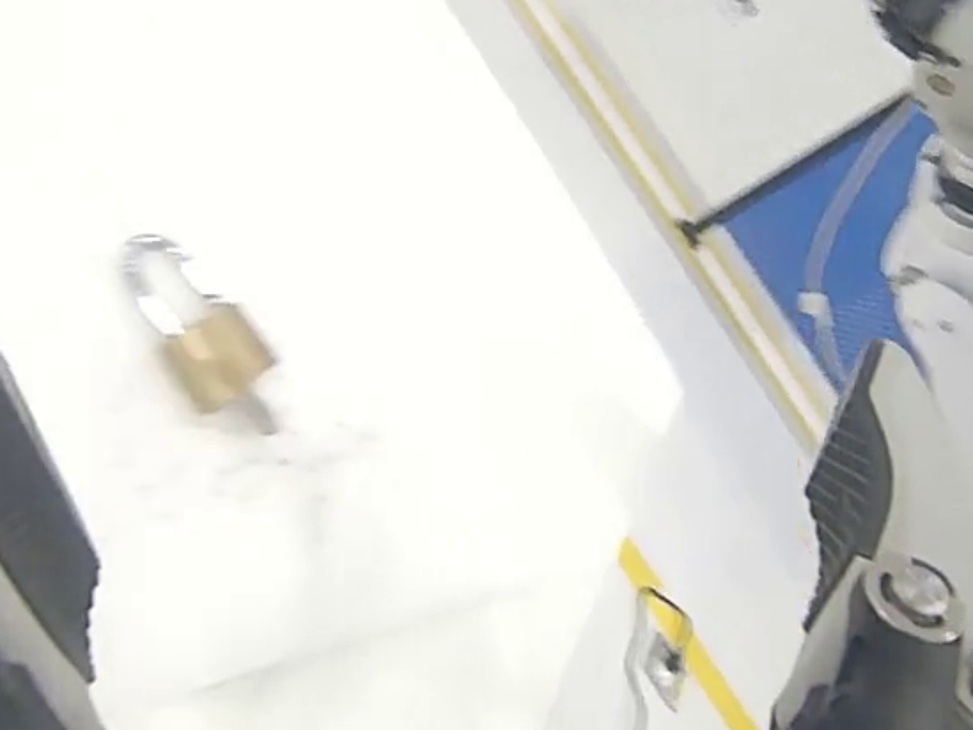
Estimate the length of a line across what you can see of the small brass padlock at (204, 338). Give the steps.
Real size ~ 9.8 cm
Edge pixels: (134, 238), (269, 431)
Size in the image = sqrt((269 - 134)**2 + (431 - 238)**2) = 236 px
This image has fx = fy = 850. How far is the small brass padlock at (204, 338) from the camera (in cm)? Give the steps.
Distance = focal length * real size / size in the image = 850 * 9.8 / 236 = 35.3 cm
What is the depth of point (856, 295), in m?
3.193
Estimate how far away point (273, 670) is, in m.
0.310
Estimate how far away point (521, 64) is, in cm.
298.7
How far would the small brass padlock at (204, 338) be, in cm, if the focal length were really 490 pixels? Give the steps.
Distance = focal length * real size / size in the image = 490 * 9.8 / 236 = 20.3 cm
